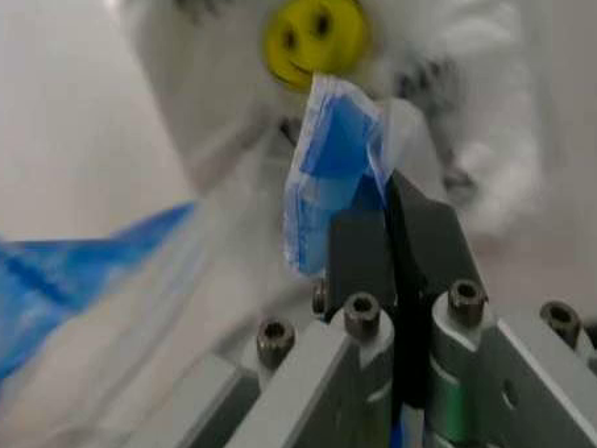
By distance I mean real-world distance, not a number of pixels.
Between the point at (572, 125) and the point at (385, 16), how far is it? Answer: 197 mm
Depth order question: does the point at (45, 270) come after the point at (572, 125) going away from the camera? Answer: Nope
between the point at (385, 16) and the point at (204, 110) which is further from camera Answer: The point at (204, 110)
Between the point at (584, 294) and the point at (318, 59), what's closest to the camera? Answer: The point at (318, 59)
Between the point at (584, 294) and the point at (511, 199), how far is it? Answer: 189 mm
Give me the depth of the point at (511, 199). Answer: 324 mm
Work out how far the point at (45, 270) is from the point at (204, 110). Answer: 196 mm
